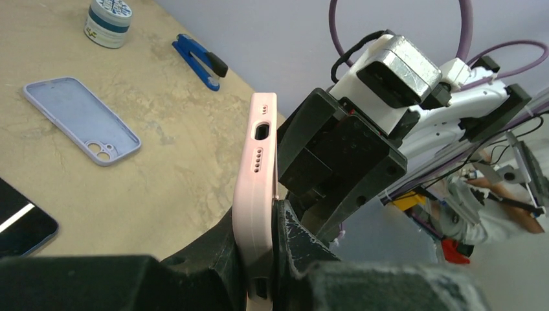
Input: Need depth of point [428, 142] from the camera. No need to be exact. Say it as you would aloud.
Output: Nineteen inches
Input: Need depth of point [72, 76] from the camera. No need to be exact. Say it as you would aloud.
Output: Sixteen inches
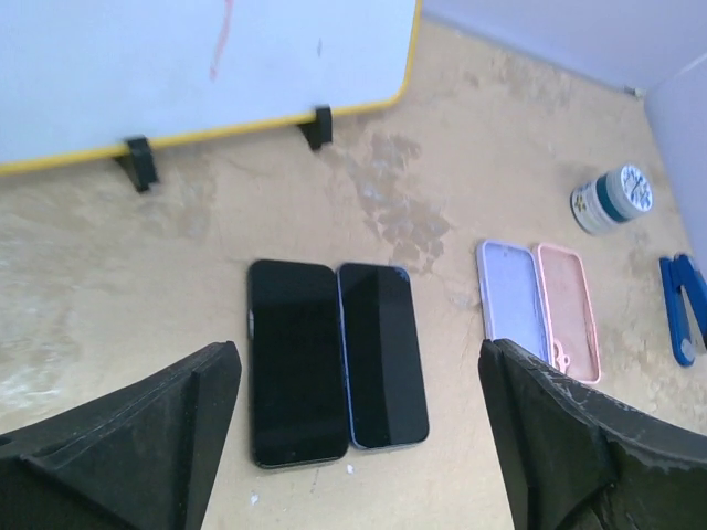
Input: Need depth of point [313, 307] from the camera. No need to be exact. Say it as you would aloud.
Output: Fourteen inches
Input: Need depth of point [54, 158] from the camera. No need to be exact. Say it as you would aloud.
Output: Twelve inches
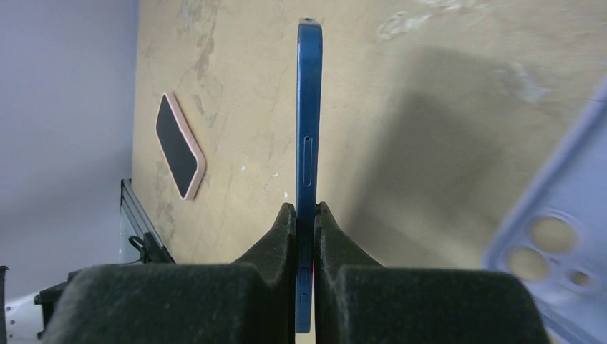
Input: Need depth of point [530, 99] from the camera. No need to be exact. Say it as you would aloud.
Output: Five inches
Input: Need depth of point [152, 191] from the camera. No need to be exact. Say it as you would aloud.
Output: Twenty-two inches
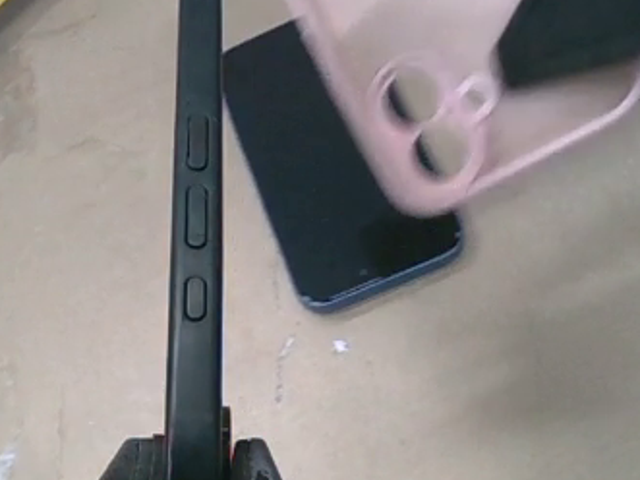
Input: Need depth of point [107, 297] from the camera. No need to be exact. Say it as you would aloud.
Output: Fourteen inches
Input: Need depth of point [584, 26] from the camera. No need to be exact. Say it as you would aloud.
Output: Nine inches
